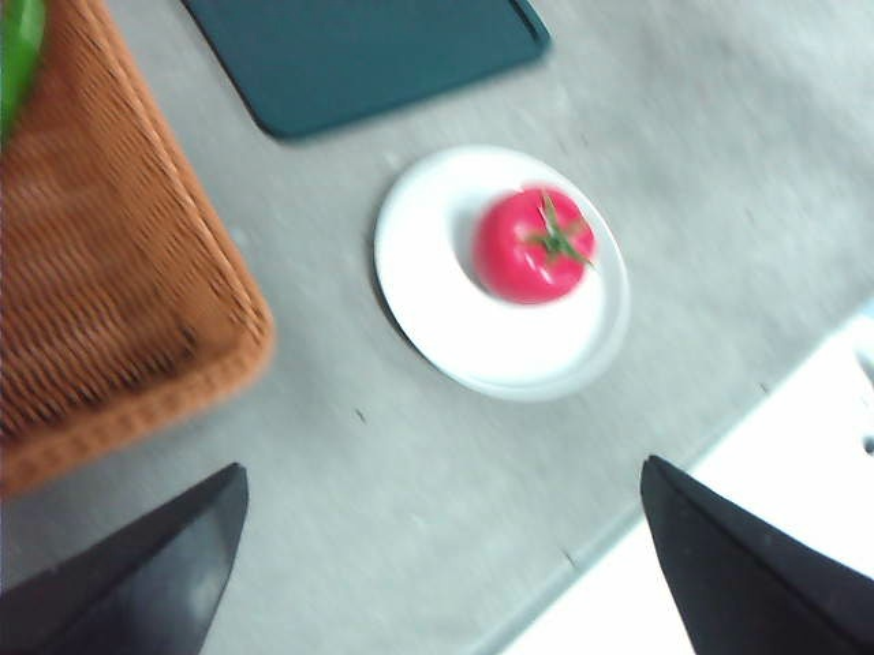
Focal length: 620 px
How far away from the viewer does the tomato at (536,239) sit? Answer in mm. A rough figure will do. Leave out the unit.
399

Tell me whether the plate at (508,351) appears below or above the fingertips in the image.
above

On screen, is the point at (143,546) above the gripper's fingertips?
no

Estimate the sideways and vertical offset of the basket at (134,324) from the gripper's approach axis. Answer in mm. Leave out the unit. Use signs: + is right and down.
[-175, 48]

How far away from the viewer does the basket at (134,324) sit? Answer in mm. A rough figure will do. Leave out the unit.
346

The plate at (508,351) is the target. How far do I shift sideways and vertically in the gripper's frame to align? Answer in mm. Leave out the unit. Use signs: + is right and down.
[41, 93]

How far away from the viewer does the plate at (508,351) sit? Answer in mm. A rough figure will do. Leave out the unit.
425

